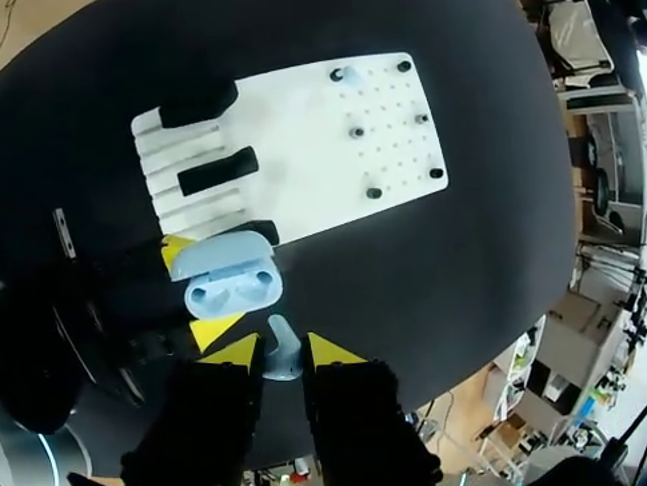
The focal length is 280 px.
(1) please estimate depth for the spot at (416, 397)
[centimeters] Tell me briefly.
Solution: The camera is 36.7 cm from the spot at (416, 397).
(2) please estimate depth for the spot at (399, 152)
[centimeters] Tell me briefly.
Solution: The camera is 27.0 cm from the spot at (399, 152).
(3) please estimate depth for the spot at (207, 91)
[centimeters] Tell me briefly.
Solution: The camera is 18.8 cm from the spot at (207, 91).
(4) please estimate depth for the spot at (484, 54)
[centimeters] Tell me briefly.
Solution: The camera is 28.5 cm from the spot at (484, 54).
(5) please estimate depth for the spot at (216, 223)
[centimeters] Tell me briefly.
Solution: The camera is 23.7 cm from the spot at (216, 223).
